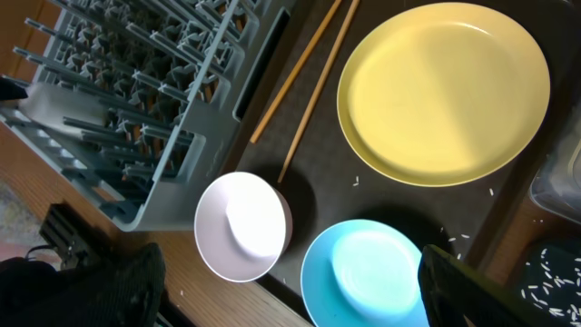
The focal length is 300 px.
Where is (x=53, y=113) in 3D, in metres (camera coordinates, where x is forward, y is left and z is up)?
(0.436, 0.351, 0.073)

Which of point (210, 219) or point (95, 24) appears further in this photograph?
point (95, 24)

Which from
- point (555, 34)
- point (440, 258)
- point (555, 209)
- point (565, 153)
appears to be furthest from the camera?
point (555, 34)

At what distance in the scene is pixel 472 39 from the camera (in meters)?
0.29

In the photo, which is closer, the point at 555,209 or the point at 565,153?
the point at 565,153

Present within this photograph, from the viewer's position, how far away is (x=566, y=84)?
0.26m

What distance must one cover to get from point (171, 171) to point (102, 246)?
251 millimetres

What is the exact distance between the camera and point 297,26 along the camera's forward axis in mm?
378

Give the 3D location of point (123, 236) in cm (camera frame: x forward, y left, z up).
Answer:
(46.1, 26.0, -11.8)

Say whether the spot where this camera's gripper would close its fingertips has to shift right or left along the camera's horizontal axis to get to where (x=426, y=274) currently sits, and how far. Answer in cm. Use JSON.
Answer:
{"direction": "right", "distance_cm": 4.2}

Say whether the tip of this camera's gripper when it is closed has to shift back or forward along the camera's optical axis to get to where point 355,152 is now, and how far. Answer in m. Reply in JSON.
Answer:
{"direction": "forward", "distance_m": 0.219}

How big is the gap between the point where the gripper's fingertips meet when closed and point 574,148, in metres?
0.21

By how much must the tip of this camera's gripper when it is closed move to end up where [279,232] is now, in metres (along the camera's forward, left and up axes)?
(0.254, 0.010, -0.048)

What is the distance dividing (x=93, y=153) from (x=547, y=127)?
0.58m

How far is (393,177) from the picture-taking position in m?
0.30

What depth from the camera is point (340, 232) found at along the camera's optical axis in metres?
0.30

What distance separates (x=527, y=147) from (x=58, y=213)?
0.68 meters

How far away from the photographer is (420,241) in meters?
0.29

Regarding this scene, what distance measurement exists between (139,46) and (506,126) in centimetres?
52.4

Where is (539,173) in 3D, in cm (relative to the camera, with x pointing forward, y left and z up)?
(25.4, -22.0, -1.0)

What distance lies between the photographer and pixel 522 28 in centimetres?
26.8

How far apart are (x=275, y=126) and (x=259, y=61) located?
8.2 centimetres

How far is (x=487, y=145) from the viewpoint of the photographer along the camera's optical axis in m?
0.28

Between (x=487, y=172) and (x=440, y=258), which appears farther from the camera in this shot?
(x=487, y=172)

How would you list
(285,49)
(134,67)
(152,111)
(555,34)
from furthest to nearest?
1. (134,67)
2. (152,111)
3. (285,49)
4. (555,34)

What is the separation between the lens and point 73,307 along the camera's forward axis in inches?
2.36

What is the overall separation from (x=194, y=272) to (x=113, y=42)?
423mm
